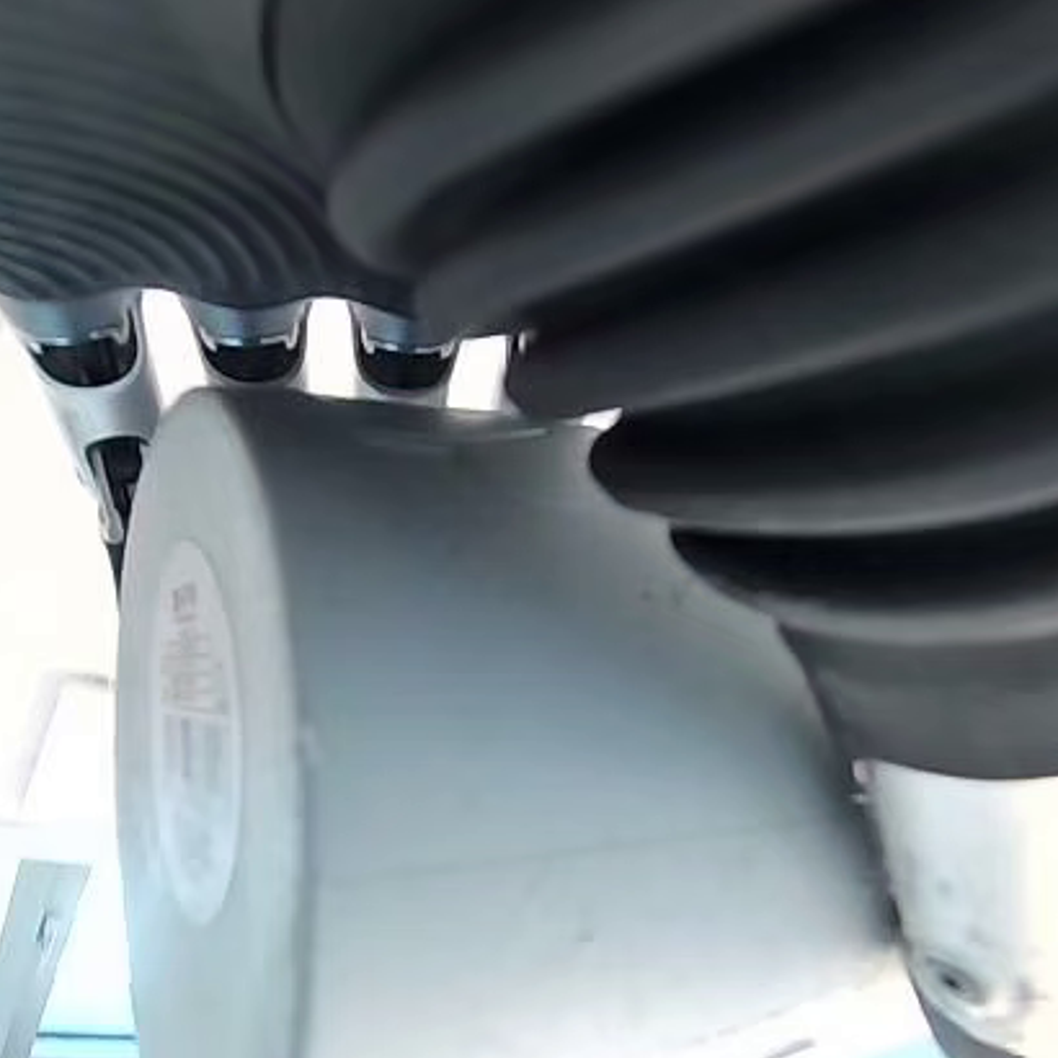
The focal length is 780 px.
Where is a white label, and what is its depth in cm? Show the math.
Location: (197, 713)
Edge pixels: (198, 548), (198, 922)
Size in pixels = 922 - 548 = 374 px
Physical size: about 4.3 cm
Depth = focal length * physical size / size in pixels = 780 * 4.3 / 374 = 9.0 cm
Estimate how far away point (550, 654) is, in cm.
7.7
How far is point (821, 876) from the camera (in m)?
0.083
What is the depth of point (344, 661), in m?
0.071
